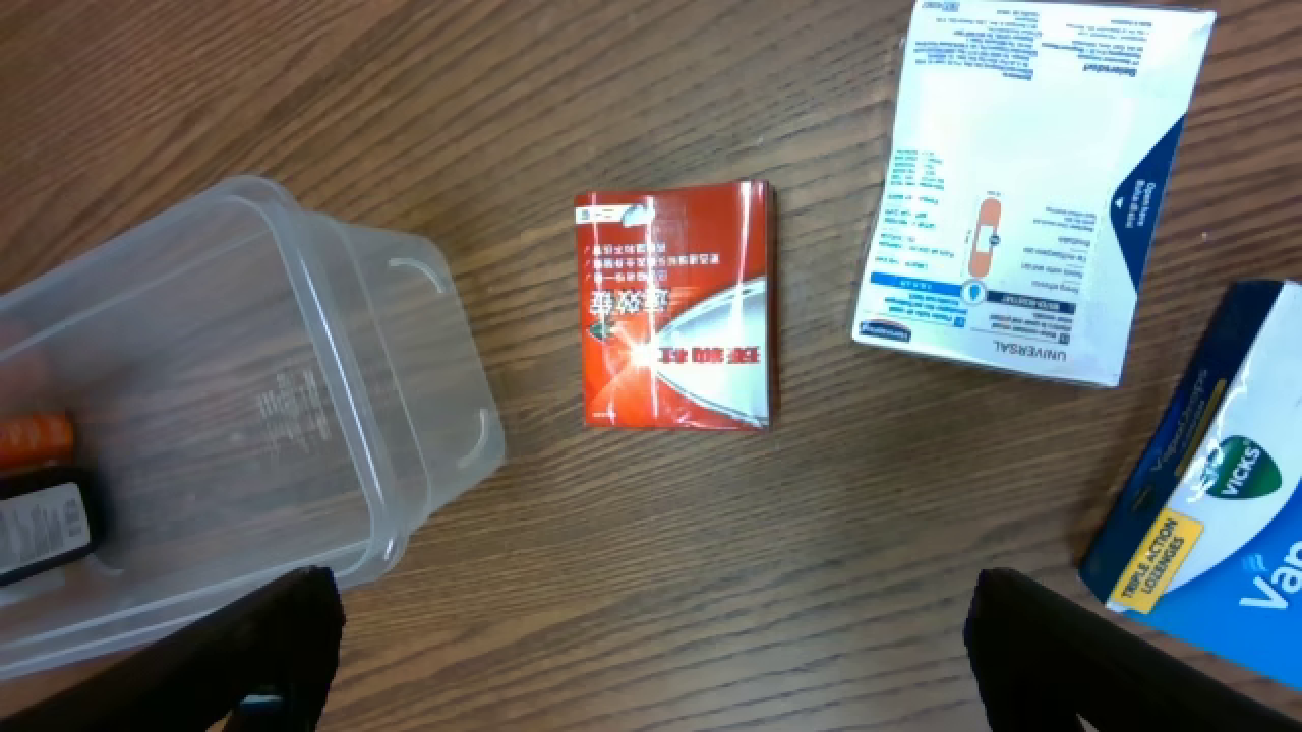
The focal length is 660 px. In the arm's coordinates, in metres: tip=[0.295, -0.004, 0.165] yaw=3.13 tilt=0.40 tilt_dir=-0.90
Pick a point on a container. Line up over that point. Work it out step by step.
Container: pixel (247, 344)
Where the gripper would land: (752, 414)
Gap right in the picture ≈ -0.257 m
Gap up in the picture ≈ 0.013 m
Picture right, in the arm's axes = (cos(yaw), sin(yaw)) = (cos(3.13), sin(3.13)) = (-1.000, 0.012)
Picture up, in the arm's axes = (-sin(yaw), cos(yaw)) = (-0.012, -1.000)
Move = gap right × picture right + gap up × picture up = -0.257 × (-1.000, 0.012) + 0.013 × (-0.012, -1.000) = (0.257, -0.016) m
New position = tip + move = (0.295, -0.004) + (0.257, -0.016) = (0.552, -0.020) m
Distance to move = √(0.257² + (-0.016)²) = 0.257 m
Lined up to begin with (within 0.02 m)? 0.257 ≥ 0.02, so no
